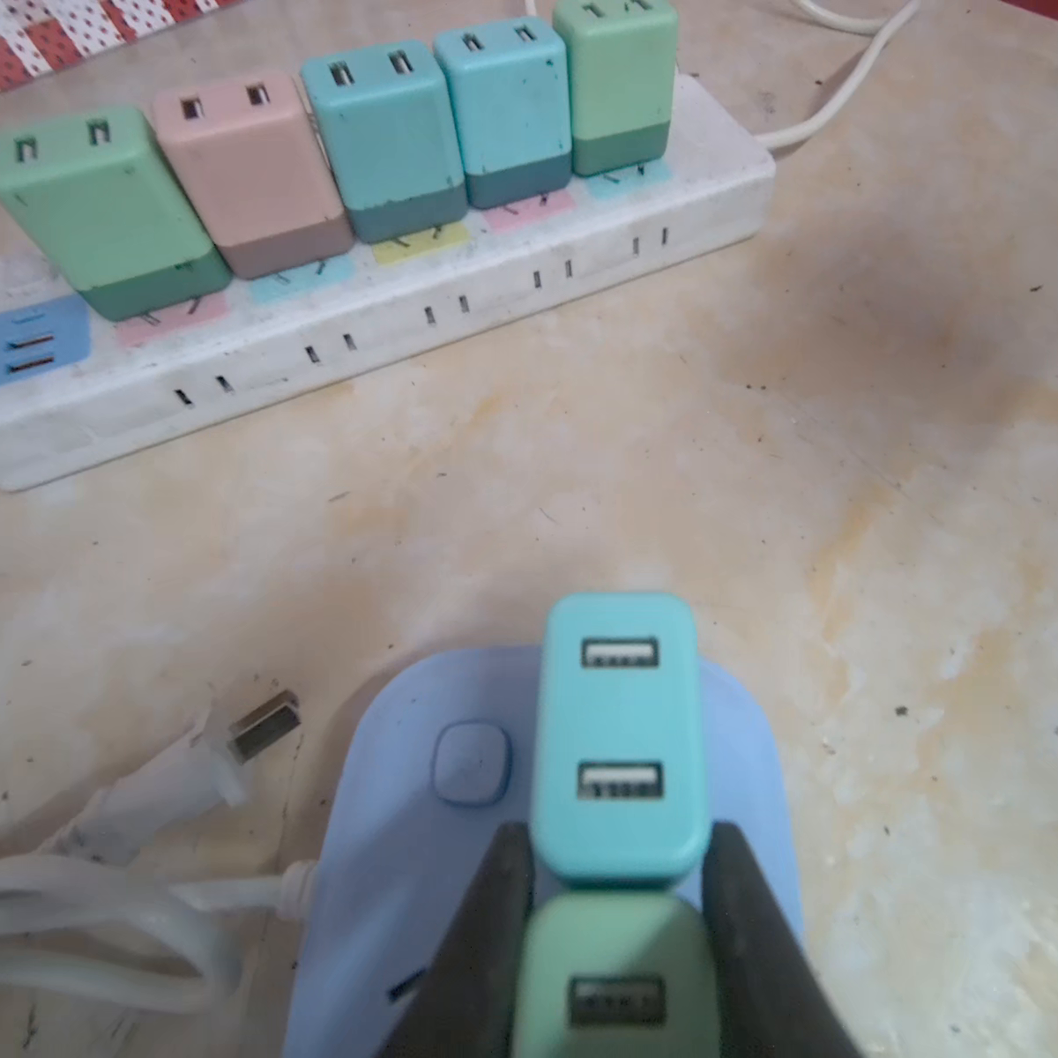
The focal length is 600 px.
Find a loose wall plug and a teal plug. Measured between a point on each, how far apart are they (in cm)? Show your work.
Loose wall plug: at (259, 729), depth ~ 15.8 cm
Teal plug: at (617, 732), depth ~ 8.6 cm
Gap across the image ~ 9.8 cm
Depth gap = 15.8 - 8.6 = 7.2 cm
Distance = sqrt(gap across the image**2 + depth gap**2) = sqrt(9.8**2 + 7.2**2) = 12.2 cm
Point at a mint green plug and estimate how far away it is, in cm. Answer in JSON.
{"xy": [617, 979], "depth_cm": 6.5}
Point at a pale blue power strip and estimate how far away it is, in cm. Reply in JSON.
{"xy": [391, 880], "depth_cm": 12.0}
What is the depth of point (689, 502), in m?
0.198
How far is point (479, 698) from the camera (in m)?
0.137
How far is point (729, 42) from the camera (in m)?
0.352
